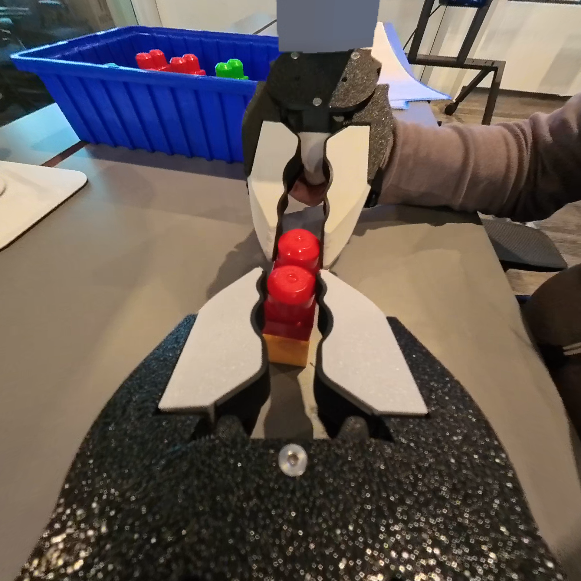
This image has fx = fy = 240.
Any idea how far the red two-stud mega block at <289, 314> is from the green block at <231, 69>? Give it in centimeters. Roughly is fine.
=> Around 45cm, point to point.
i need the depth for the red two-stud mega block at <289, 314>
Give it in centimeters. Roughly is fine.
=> Roughly 14cm from the viewpoint.
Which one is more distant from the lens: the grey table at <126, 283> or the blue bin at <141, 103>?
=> The blue bin is the farther one.
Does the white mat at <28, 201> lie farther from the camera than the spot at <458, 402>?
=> yes
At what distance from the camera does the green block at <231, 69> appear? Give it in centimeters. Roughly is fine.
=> I'd say 39cm.
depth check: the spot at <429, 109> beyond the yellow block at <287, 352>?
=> yes
